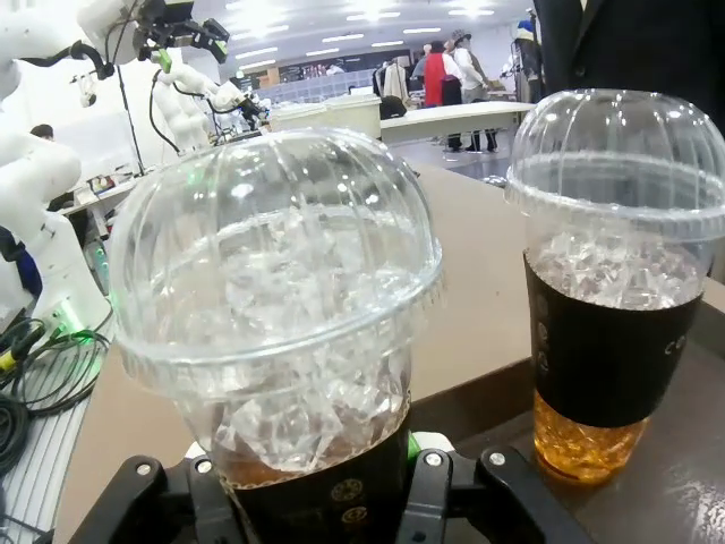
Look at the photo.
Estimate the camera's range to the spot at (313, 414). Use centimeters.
9.1 centimeters

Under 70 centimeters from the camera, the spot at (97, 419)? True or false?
true

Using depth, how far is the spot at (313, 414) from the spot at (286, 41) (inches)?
253.7 inches

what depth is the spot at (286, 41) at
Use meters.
5.300 meters

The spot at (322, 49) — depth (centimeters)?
551.2 centimeters

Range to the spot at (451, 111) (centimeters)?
217.3 centimeters

